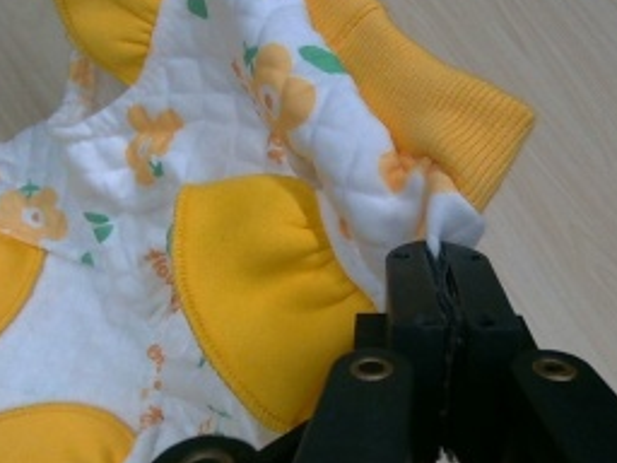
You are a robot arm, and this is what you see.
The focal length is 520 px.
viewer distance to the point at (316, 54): 113mm
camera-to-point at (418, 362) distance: 74mm
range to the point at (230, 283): 106mm
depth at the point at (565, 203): 273mm
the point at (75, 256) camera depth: 227mm
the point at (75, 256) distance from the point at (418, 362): 188mm
